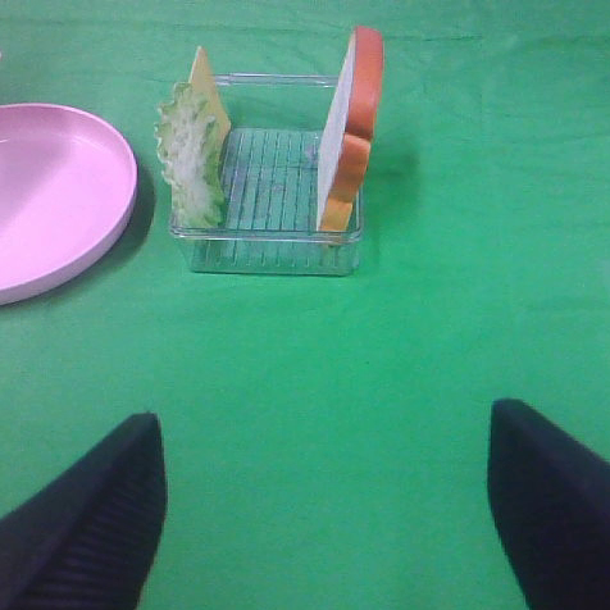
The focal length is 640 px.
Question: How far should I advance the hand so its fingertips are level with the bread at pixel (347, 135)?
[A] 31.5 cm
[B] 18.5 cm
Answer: [A]

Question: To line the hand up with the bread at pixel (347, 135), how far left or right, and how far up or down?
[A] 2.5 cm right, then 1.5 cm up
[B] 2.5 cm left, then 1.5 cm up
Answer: [A]

